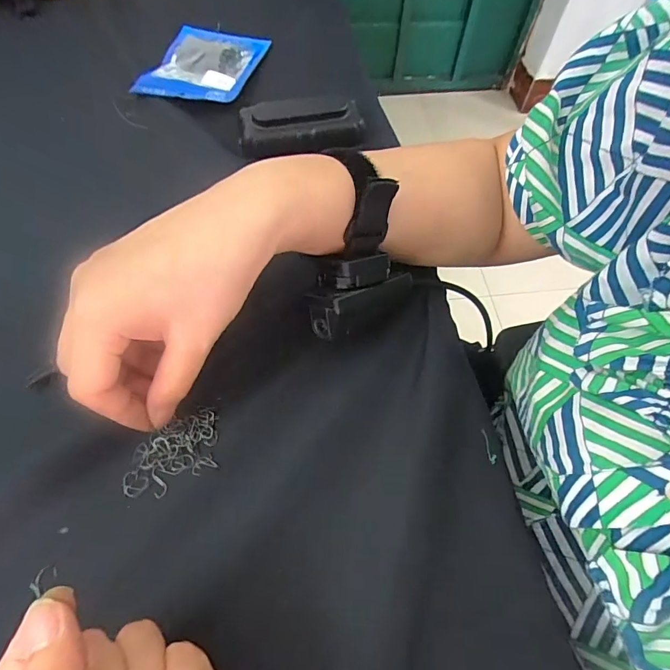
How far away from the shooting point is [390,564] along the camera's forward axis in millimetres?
240

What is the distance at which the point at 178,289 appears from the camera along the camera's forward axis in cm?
19.7

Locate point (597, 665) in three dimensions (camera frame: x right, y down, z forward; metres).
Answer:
(0.153, 0.193, 0.248)

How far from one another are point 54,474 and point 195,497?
3.20 inches

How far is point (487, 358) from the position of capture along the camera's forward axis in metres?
0.500

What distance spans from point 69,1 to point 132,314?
1.683 ft

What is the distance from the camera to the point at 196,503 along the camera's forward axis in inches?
9.32

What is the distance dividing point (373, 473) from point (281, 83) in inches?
34.01

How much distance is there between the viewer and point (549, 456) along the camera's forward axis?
0.759 feet

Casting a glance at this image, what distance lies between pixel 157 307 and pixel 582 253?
9.30 inches

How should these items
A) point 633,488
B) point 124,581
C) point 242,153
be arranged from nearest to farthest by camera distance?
1. point 633,488
2. point 124,581
3. point 242,153

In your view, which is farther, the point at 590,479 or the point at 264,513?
the point at 264,513

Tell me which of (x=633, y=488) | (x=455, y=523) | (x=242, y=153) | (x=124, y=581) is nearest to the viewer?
(x=633, y=488)

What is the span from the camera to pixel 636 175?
0.210 metres

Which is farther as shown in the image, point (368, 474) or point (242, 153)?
point (242, 153)

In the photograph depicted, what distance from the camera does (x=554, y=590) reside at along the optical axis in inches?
10.57

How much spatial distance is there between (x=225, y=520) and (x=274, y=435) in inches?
2.10

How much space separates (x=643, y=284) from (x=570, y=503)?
114 mm

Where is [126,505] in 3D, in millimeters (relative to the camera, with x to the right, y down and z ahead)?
(-116, 94, 234)

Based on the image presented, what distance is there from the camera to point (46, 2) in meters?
0.478

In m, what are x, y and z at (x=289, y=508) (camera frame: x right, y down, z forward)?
(-0.026, 0.100, 0.244)

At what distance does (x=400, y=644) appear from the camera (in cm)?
22.1

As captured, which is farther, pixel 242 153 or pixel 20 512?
pixel 242 153
